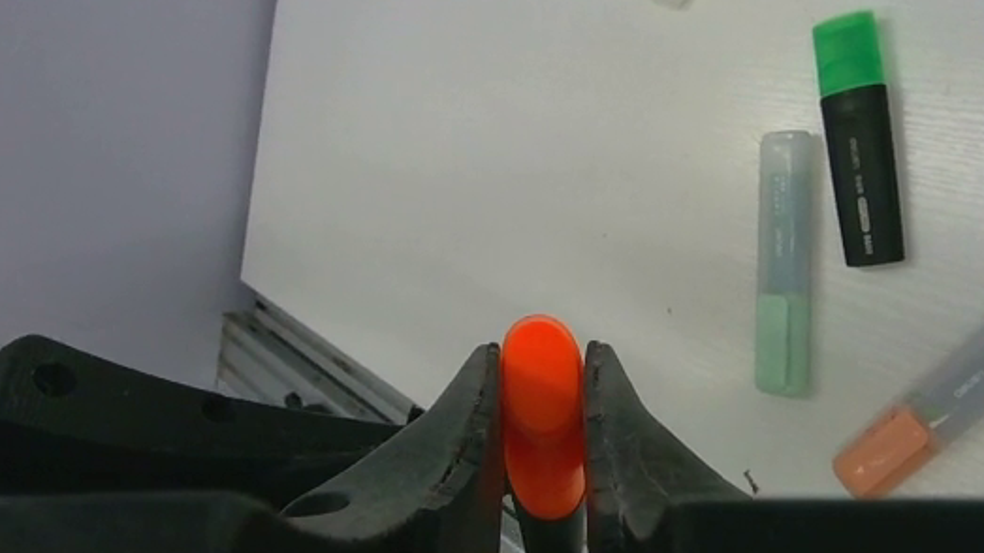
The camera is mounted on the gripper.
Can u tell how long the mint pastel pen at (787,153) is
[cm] approximately 11.5 centimetres
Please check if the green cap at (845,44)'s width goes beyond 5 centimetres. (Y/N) N
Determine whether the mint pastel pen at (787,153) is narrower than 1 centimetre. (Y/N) N
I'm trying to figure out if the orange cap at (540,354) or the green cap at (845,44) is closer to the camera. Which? the orange cap
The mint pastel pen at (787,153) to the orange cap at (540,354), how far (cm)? approximately 22.5 centimetres
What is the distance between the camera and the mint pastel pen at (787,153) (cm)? approximately 32.7 centimetres
